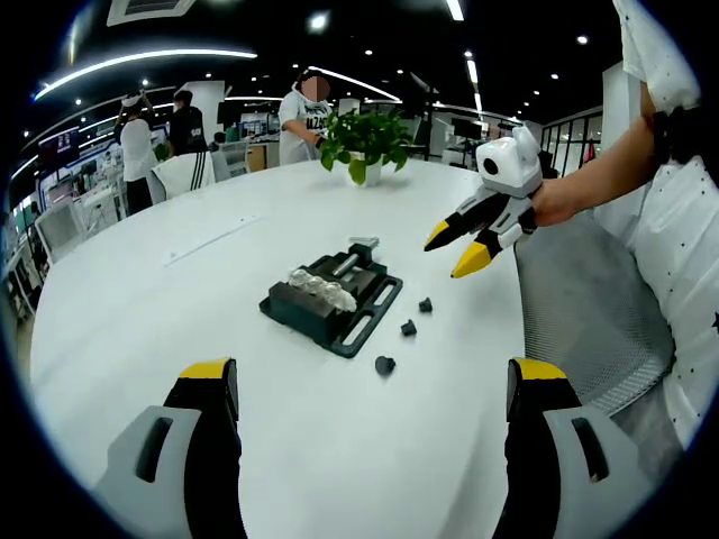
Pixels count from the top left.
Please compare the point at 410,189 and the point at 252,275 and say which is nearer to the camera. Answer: the point at 252,275
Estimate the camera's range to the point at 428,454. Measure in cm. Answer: 13.9 centimeters
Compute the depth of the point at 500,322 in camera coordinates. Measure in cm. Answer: 27.5 centimeters
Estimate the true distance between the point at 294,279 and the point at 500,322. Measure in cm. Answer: 26.4 centimeters
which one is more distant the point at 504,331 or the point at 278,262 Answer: the point at 278,262
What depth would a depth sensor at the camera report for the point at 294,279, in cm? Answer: 25.0 centimeters
